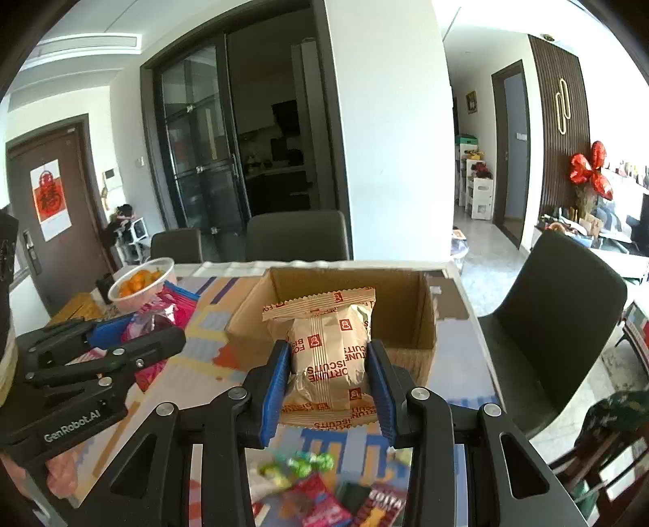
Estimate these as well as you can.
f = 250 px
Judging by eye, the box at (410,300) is 35cm from the camera.
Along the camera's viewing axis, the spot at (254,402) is 7cm out.
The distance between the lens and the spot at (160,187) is 160cm.
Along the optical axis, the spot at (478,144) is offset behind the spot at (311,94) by 172cm.
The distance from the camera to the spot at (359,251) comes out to 151cm.
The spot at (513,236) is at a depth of 243cm.
